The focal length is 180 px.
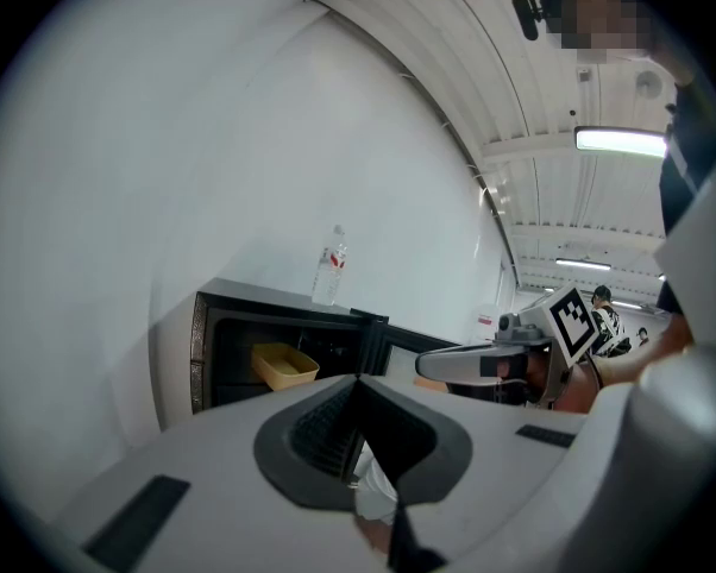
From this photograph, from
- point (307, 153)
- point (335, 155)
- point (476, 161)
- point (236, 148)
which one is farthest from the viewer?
point (476, 161)

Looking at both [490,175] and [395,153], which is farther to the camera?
[490,175]

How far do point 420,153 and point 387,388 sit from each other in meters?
1.427

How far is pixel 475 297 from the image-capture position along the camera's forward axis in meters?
2.156

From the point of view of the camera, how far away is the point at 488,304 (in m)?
2.142

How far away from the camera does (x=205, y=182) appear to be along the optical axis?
41.0 cm

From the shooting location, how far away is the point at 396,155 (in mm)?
910

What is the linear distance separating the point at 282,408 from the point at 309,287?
67.0cm

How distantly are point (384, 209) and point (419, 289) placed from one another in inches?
23.69

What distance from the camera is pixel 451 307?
1.651 meters

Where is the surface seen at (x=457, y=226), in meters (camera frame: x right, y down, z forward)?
(0.919, -0.558, 1.504)

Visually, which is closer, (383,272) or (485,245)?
(383,272)

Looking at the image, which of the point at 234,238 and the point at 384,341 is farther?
the point at 234,238

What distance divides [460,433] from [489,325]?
2.586m

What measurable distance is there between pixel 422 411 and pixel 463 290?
6.775 ft

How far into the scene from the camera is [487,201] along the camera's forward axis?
6.852 ft

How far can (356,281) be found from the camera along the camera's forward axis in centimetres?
85.7

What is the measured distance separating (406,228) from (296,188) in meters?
0.671

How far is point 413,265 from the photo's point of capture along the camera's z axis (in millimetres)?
1134

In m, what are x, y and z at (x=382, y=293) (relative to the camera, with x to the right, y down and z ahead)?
(0.135, 0.036, 0.986)

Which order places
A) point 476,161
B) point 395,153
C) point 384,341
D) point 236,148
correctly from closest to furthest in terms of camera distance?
point 384,341 < point 236,148 < point 395,153 < point 476,161

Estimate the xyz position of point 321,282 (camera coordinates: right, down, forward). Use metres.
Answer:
(-0.097, -0.011, 0.471)

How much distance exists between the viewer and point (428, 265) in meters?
1.259
